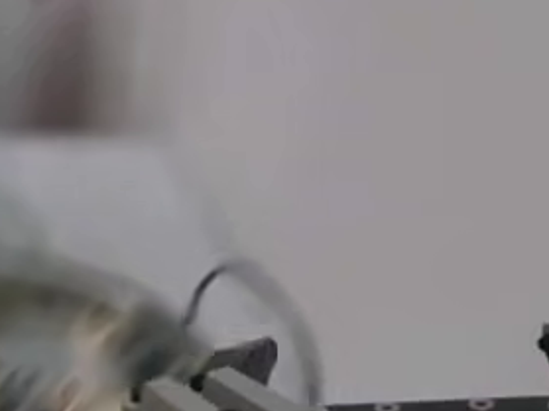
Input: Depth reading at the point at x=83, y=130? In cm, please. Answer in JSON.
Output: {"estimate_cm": 117.6}
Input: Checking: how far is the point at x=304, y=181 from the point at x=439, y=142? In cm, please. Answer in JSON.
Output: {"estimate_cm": 18.7}
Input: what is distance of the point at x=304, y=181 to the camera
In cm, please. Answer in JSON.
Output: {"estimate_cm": 61.3}
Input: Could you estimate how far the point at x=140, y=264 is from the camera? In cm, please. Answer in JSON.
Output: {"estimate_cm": 75.2}
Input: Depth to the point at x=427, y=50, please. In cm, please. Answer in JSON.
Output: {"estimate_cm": 45.7}
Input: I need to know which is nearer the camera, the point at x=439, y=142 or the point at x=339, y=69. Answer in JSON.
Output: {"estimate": "point at x=439, y=142"}
